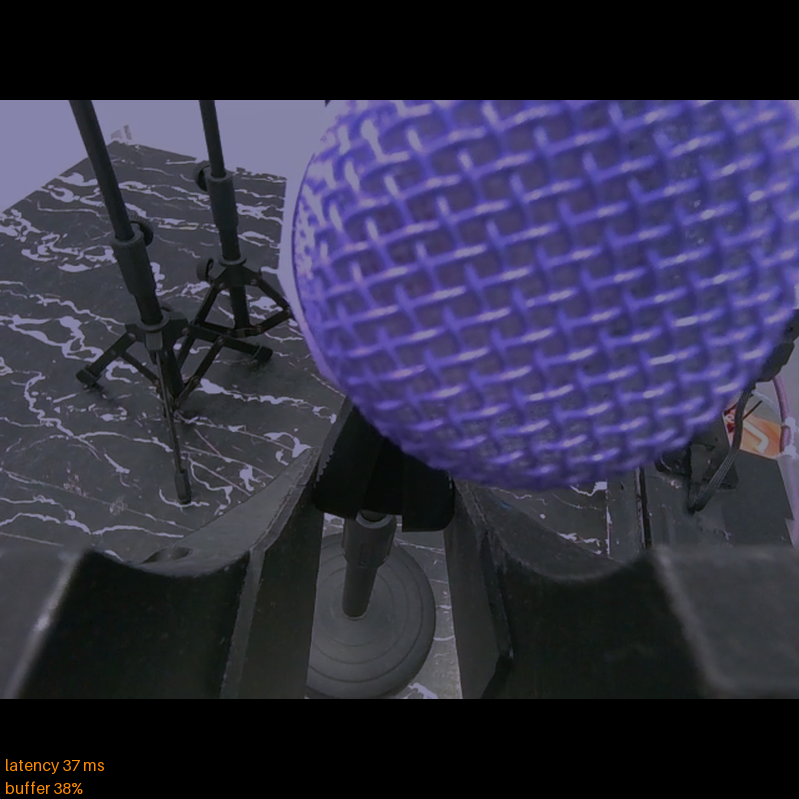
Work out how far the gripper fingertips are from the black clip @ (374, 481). 0.030 meters
